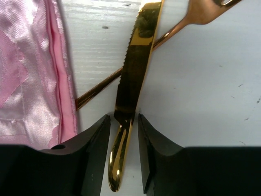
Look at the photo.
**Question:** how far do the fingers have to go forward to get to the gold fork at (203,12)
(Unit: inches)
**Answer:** The gold fork at (203,12) is 1.4 in ahead.

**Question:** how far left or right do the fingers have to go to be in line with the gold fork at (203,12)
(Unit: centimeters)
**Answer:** From here, 5.7 cm right.

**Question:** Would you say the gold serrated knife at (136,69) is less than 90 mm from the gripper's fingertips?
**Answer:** Yes.

